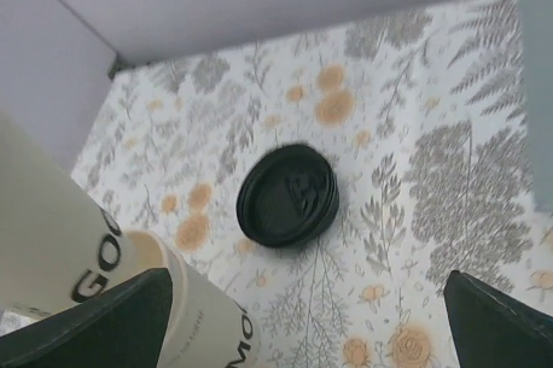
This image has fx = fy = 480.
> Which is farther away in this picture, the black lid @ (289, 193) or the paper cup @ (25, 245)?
The black lid
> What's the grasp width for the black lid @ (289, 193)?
8.9 centimetres
